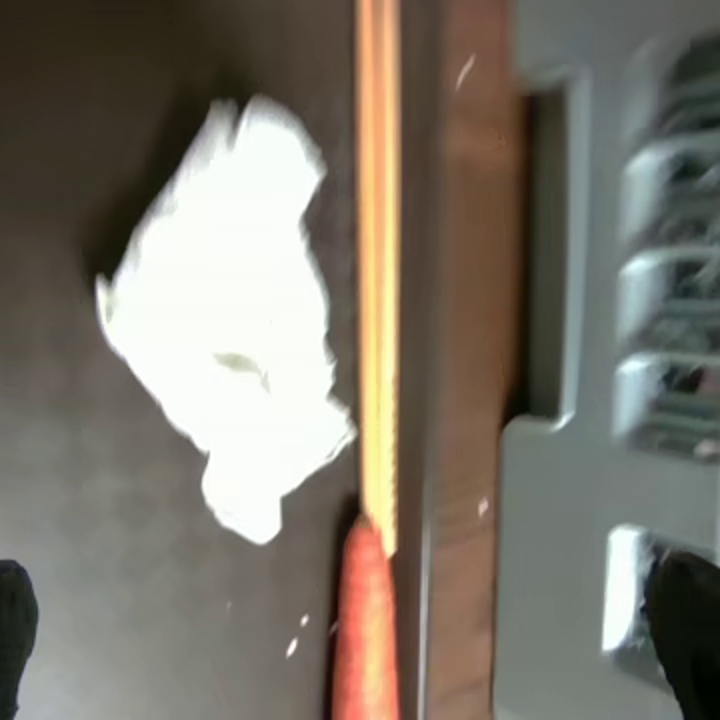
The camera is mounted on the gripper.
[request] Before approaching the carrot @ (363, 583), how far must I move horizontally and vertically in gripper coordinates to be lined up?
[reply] right 0.8 cm, down 10.9 cm
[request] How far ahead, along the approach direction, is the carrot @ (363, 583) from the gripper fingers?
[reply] 11.0 cm
